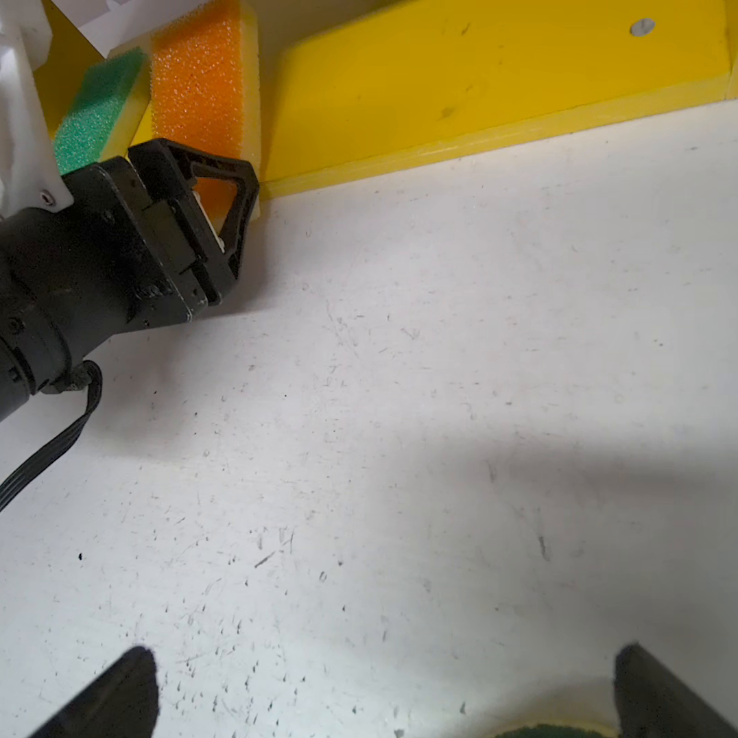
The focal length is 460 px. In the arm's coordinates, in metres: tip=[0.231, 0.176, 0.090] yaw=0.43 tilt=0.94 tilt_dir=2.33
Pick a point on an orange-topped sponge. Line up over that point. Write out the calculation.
Orange-topped sponge: at (207, 46)
Spot straight below the gripper: (475, 645)
Gap right in the image ~ -0.119 m
Gap up in the image ~ 0.294 m
Image right, in the arm's axes = (cos(yaw), sin(yaw)) = (cos(0.43), sin(0.43)) = (0.909, 0.417)
Image up, in the arm's axes = (-sin(yaw), cos(yaw)) = (-0.417, 0.909)
Move = gap right * image right + gap up * image up = -0.119 * (0.909, 0.417) + 0.294 * (-0.417, 0.909) = (-0.231, 0.218) m
Goal = tip + move = (0.231, 0.176) + (-0.231, 0.218) = (0.000, 0.394) m
Length of the move = sqrt((-0.231)**2 + 0.218**2) = 0.318 m
Lined up to begin with (within 0.02 m)? 0.318 >= 0.02, so no
